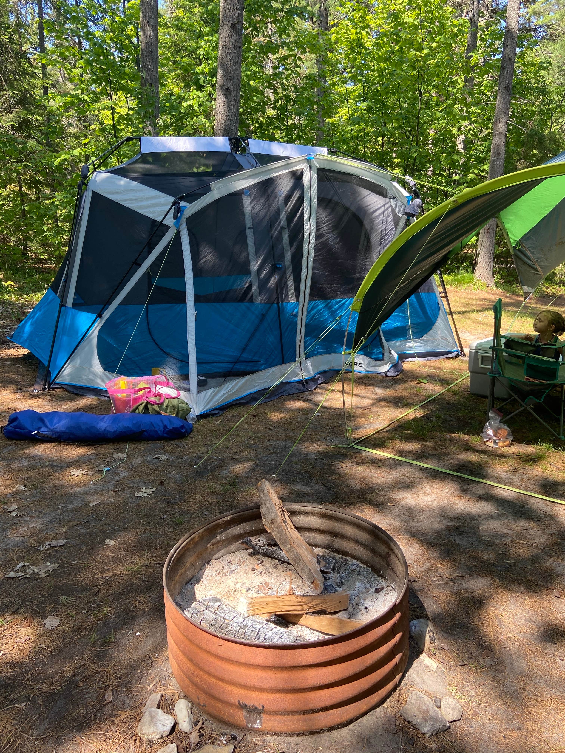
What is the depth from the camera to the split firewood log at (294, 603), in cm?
192.7
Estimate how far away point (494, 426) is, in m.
3.836
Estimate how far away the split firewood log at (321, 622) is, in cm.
186.0
